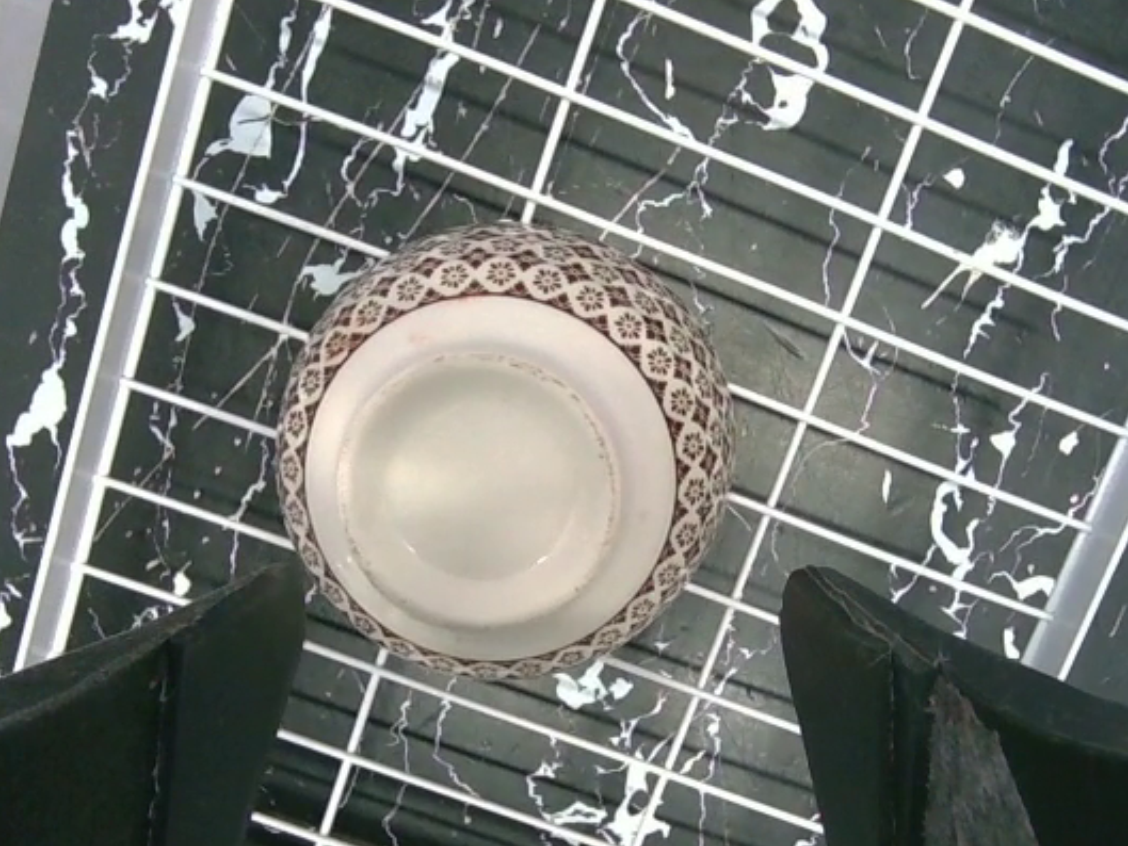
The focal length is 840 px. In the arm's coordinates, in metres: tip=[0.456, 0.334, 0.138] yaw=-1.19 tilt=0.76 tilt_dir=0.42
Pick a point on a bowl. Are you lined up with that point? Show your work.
Bowl: pixel (508, 416)
Spot straight below the gripper: (545, 568)
Gap right in the image: about -0.007 m
Gap up in the image: about 0.029 m
Image right, in the arm's axes = (cos(yaw), sin(yaw)) = (cos(-1.19), sin(-1.19)) = (0.372, -0.928)
Image up, in the arm's axes = (-sin(yaw), cos(yaw)) = (0.928, 0.372)
Move = gap right * image right + gap up * image up = -0.007 * (0.372, -0.928) + 0.029 * (0.928, 0.372) = (0.024, 0.017) m
Target = tip + move = (0.456, 0.334) + (0.024, 0.017) = (0.480, 0.351) m
Length of the move = sqrt(0.024^2 + 0.017^2) = 0.029 m
Lined up (within 0.02 m)? 0.029 >= 0.02, so no
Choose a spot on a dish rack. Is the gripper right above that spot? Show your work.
Dish rack: pixel (602, 825)
Spot straight below the gripper: (545, 568)
Gap right in the image: about 0.012 m
Gap up in the image: about -0.115 m
Image right, in the arm's axes = (cos(yaw), sin(yaw)) = (cos(-1.19), sin(-1.19)) = (0.372, -0.928)
Image up, in the arm's axes = (-sin(yaw), cos(yaw)) = (0.928, 0.372)
Move = gap right * image right + gap up * image up = 0.012 * (0.372, -0.928) + (-0.115) * (0.928, 0.372) = (-0.102, -0.054) m
Target = tip + move = (0.456, 0.334) + (-0.102, -0.054) = (0.354, 0.280) m
Length of the move = sqrt((-0.102)^2 + (-0.054)^2) = 0.115 m
Lined up (within 0.02 m)? 0.115 >= 0.02, so no
